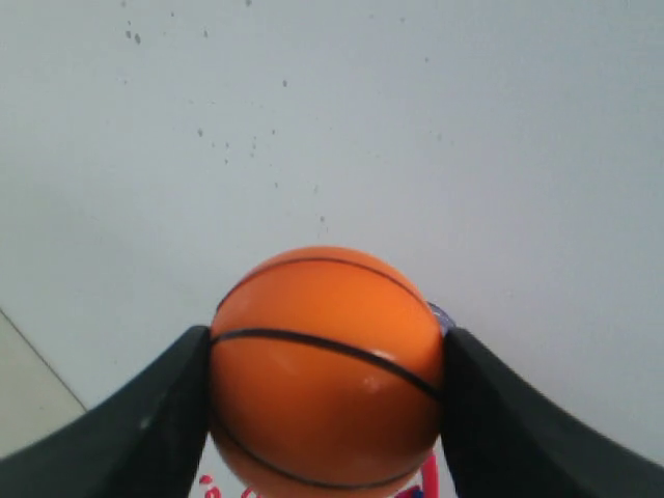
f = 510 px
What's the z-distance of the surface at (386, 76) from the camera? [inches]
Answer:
8 in
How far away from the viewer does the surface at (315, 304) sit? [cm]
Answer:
10 cm
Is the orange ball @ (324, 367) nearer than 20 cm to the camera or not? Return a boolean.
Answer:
true
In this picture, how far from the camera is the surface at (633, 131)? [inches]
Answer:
6 in
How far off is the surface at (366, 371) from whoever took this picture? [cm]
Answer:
10 cm
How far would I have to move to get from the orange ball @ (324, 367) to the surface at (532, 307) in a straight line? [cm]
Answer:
11 cm
